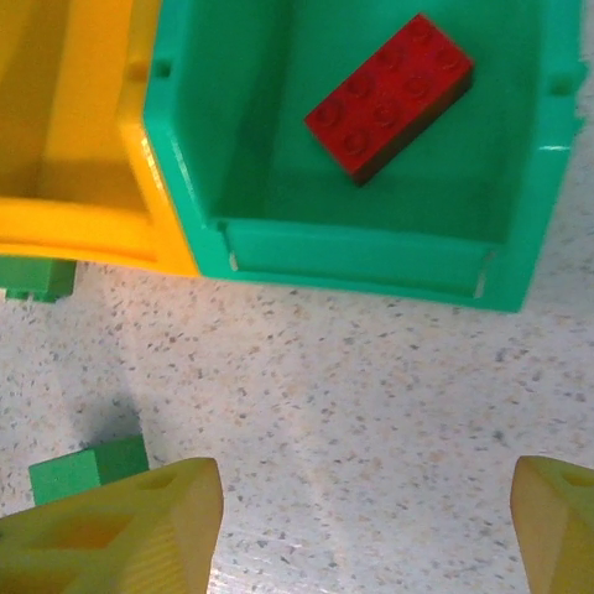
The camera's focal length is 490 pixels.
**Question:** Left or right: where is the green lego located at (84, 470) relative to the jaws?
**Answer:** Left

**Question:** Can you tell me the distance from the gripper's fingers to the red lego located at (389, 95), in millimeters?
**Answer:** Around 150 millimeters

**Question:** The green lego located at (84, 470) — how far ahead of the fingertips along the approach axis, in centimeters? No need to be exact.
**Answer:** Around 7 centimeters

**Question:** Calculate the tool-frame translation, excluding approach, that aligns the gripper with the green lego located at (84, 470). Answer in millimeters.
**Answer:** Left: 111 millimeters / down: 73 millimeters

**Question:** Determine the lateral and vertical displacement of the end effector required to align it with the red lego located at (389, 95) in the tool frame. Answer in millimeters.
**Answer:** Right: 10 millimeters / up: 61 millimeters

